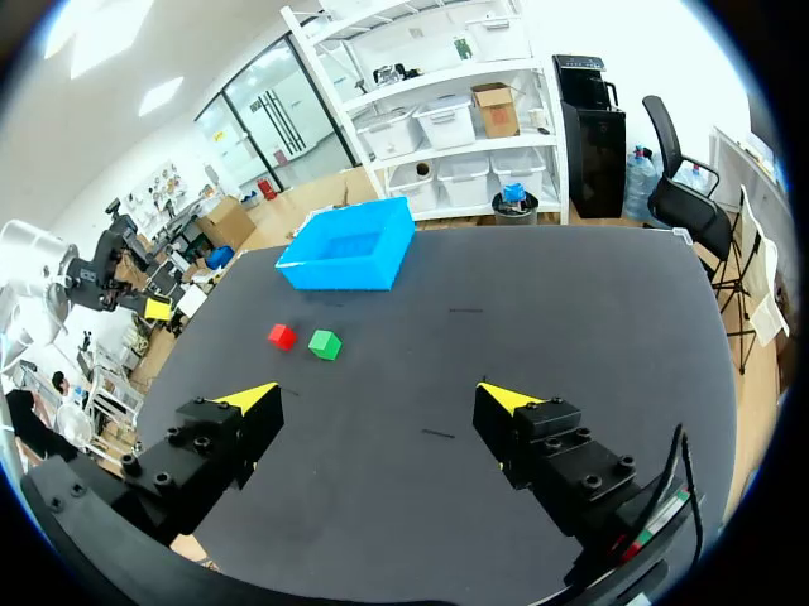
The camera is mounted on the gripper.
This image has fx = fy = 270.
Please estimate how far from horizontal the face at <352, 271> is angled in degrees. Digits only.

88

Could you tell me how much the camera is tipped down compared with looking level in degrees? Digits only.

46

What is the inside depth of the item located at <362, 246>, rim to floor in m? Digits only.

0.069

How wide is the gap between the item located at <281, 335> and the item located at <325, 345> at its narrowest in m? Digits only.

0.064

